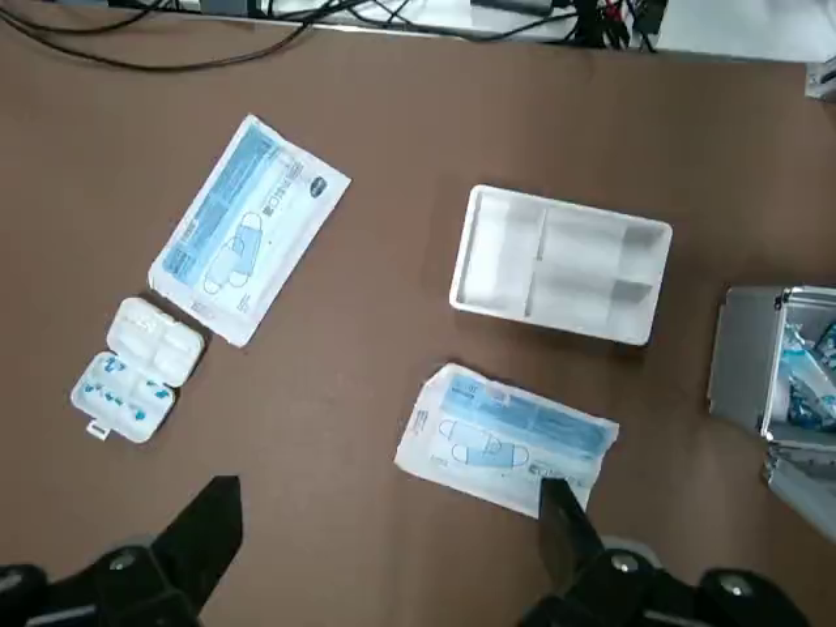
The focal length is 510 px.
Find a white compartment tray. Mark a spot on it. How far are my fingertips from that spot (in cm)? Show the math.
Where the fingertips would meet: at (393, 485), depth ≈ 15.6 cm
White compartment tray: at (544, 261), depth ≈ 60.6 cm
Forward = object depth − fingertip depth = 60.6 − 15.6 = 45.0 cm
Right of the fingertips ≈ 15.6 cm
Down from the fingertips ≈ -12.1 cm
Straight-line distance = √(forward² + right² + down²) = √(45.0² + 15.6² + (-12.1)²) = 49.1 cm
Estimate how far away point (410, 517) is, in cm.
63.1
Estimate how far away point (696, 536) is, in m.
0.625
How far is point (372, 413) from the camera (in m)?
0.627
